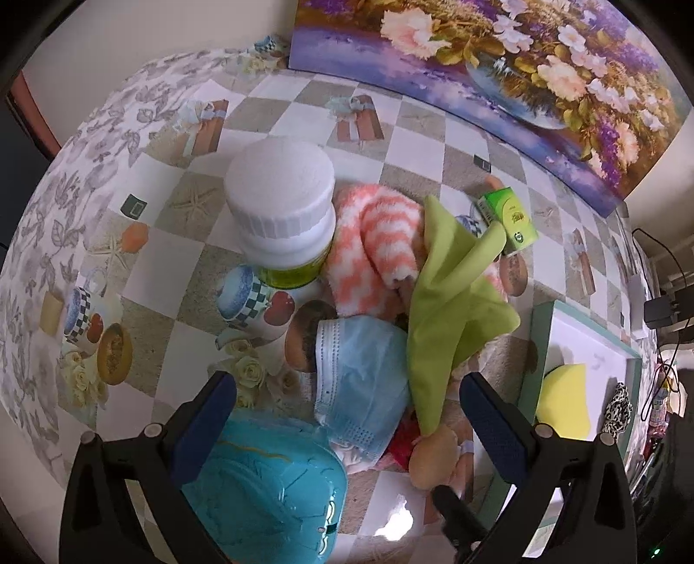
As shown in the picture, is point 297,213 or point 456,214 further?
point 456,214

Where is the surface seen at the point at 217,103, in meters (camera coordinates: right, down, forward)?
(-0.152, -0.231, 0.224)

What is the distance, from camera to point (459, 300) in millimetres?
166

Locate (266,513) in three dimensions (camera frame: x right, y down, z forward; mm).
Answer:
(-33, 89, 80)

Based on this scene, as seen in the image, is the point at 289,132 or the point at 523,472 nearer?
the point at 523,472

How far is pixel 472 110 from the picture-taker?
263mm

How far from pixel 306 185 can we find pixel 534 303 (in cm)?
24.6

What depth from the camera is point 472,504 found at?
17.0 cm

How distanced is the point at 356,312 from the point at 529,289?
0.627 ft

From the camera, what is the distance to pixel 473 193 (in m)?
0.24

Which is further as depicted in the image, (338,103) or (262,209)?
(338,103)

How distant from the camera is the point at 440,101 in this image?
0.880 feet

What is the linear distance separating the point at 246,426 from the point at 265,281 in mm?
97

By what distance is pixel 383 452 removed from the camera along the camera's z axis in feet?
0.52

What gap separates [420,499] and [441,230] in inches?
8.33

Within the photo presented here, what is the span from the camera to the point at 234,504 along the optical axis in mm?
79

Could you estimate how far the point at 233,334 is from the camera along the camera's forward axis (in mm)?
182

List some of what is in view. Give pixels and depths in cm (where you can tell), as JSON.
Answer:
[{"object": "flower painting", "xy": [499, 74]}, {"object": "blue face mask", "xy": [360, 382], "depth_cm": 15.7}, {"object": "orange-and-white striped fluffy towel", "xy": [381, 243], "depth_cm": 16.3}, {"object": "green cloth", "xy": [451, 313], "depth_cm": 16.2}]
